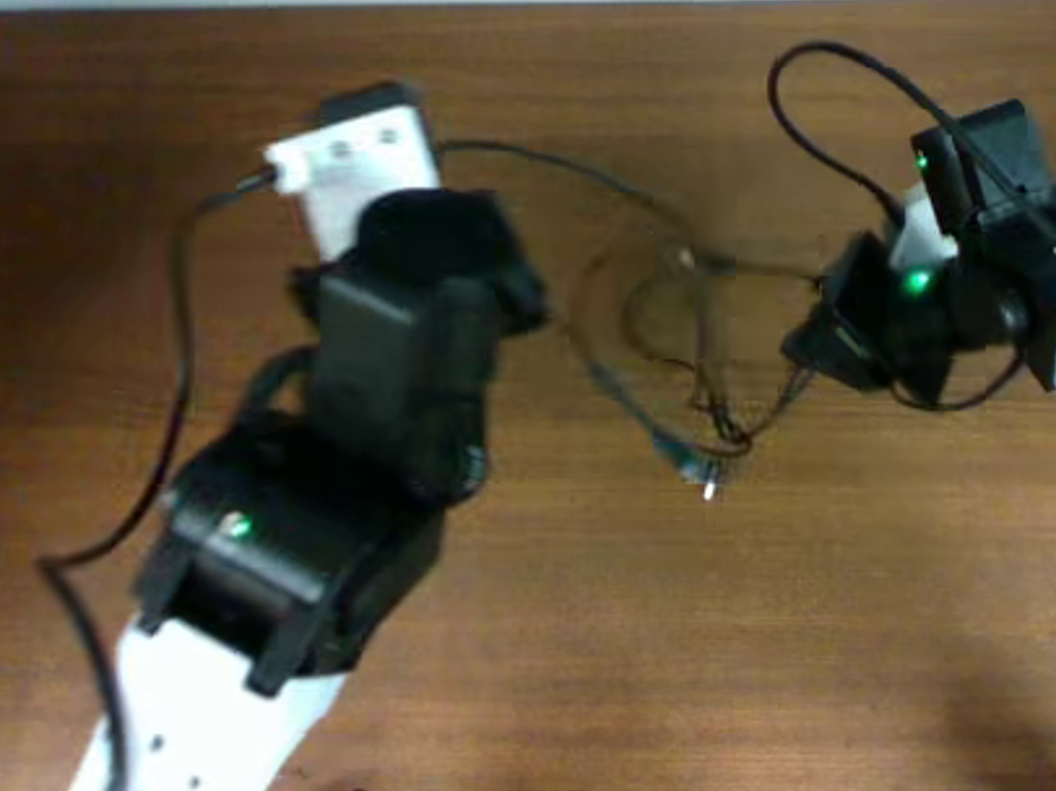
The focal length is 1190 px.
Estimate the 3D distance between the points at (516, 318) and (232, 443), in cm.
16.6
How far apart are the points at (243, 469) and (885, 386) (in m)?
0.42
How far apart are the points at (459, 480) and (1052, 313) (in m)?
0.28
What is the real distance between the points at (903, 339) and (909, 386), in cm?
3.8
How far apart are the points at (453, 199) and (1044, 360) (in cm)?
29.4
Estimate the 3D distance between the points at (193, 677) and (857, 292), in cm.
42.1
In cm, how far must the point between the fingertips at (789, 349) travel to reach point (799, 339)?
1.5
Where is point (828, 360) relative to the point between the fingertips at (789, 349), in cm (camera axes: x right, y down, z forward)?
1.9, 0.7, -6.3
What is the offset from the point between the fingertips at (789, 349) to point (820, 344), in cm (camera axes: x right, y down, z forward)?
1.4, -0.2, -6.6
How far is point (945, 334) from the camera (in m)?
0.66
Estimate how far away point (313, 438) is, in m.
0.44
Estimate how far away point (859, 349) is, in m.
0.70
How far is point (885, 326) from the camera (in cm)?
68.9
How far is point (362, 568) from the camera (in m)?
0.40
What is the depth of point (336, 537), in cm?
39.9
